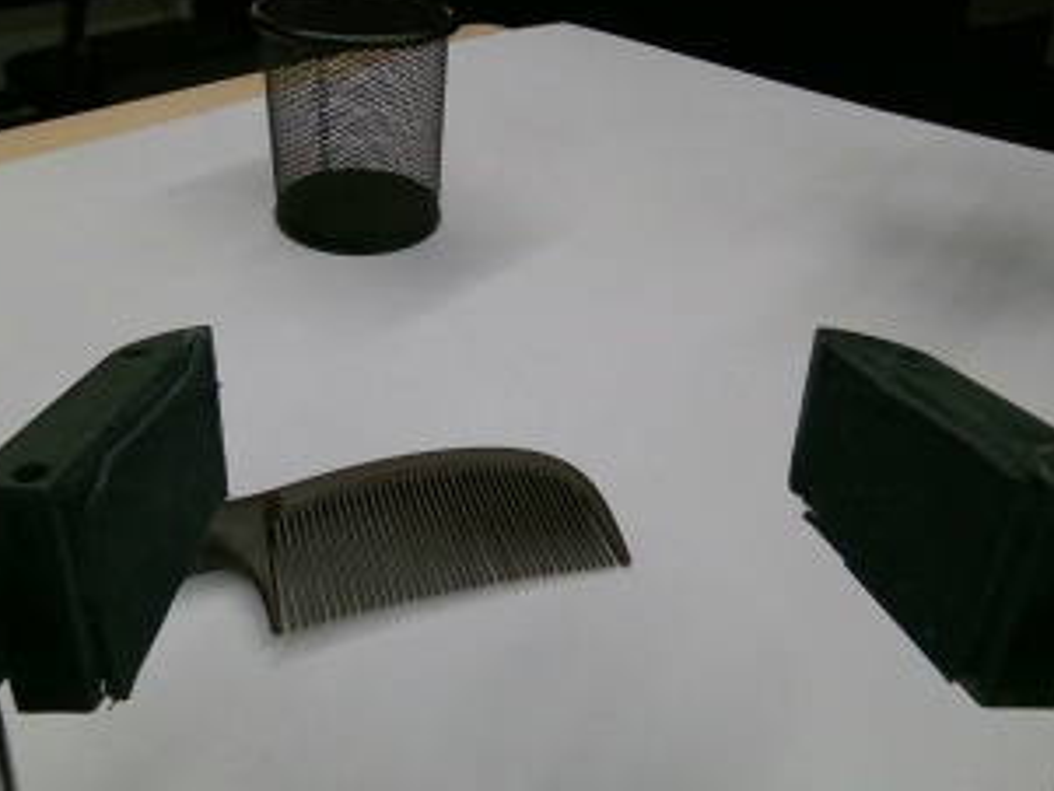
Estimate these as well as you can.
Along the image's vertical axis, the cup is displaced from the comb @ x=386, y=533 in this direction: up.
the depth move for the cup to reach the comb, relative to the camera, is closer
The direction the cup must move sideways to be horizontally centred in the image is right.
